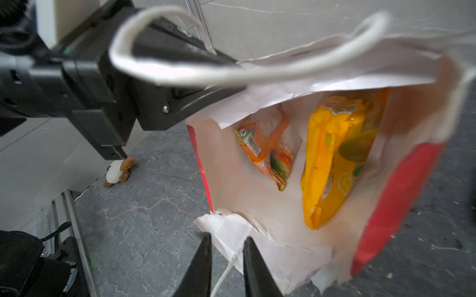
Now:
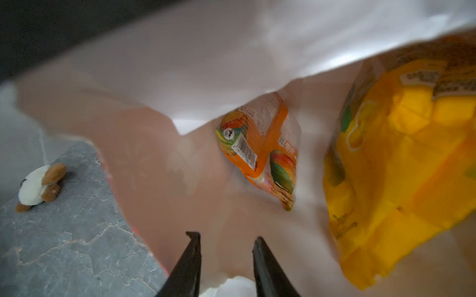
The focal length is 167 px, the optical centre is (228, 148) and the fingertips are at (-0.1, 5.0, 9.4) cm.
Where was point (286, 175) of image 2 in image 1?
[282, 167]
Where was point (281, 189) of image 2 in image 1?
[276, 174]
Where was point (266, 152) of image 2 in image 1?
[268, 148]
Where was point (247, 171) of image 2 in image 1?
[252, 158]
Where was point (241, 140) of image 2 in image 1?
[250, 137]
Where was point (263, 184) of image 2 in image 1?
[263, 168]
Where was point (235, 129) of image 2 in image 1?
[247, 130]
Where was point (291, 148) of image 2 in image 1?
[289, 150]
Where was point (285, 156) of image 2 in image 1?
[283, 154]
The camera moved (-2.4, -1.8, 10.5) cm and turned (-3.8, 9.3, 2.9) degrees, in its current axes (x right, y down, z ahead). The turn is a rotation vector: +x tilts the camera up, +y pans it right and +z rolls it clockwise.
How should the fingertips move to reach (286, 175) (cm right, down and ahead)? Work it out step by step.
Same point in image 1: (282, 167)
Lens distortion: small
Without the rotation = (282, 167) rotated by (3.8, -9.3, -2.9) degrees = (254, 153)
Shift in x = 254 − 286 = -32 px
Pixels from centre = 254 − 228 = 26 px
Depth = (focal length × move right − pixels from centre × move ahead) ÷ shift = (167 × (-2.4) − 26 × 10.5) ÷ (-32) = (-400.8 − 273) ÷ (-32) = -673.8 ÷ (-32) = 21.1 cm
Right of the camera ≈ 7.5 cm
Down from the camera ≈ 3.2 cm
Offset = (right, down, depth) − fingertips = (7.5, 3.2, 21.1) − (-0.1, 5.0, 9.4) = (7.6, -1.8, 11.7) cm
Would the fingertips close on that exact spot? no
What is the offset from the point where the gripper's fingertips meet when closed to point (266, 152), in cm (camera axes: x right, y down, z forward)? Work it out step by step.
Same point in image 1: (268, 148)
Lens distortion: small
Without the rotation = (268, 148) rotated by (3.8, -9.3, -2.9) degrees = (240, 136)
Shift in x = 240 − 266 = -26 px
Pixels from centre = 240 − 228 = 12 px
Depth = (focal length × move right − pixels from centre × move ahead) ÷ shift = (167 × (-2.4) − 12 × 10.5) ÷ (-26) = (-400.8 − 126) ÷ (-26) = -526.8 ÷ (-26) = 20.3 cm
Right of the camera = (x − centre x) × depth ÷ focal length = (266 − 228) × 20.3 ÷ 167 = 4.6 cm
Down from the camera = (y − centre y) × depth ÷ focal length = (152 − 148) × 20.3 ÷ 167 = 0.5 cm
Offset = (right, down, depth) − fingertips = (4.6, 0.5, 20.3) − (-0.1, 5.0, 9.4) = (4.7, -4.5, 10.9) cm
Would the fingertips close on that exact spot? no
